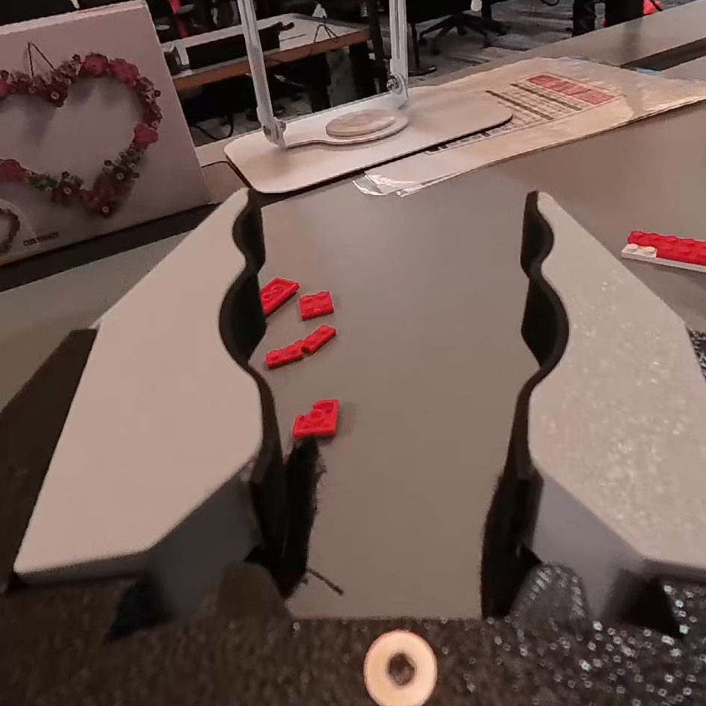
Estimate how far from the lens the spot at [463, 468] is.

approximately 21.1 centimeters

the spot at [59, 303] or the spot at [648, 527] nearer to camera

the spot at [648, 527]

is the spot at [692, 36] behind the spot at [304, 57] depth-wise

no

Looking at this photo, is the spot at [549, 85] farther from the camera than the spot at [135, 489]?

yes

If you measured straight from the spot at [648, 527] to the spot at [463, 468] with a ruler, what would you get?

approximately 14.6 centimeters

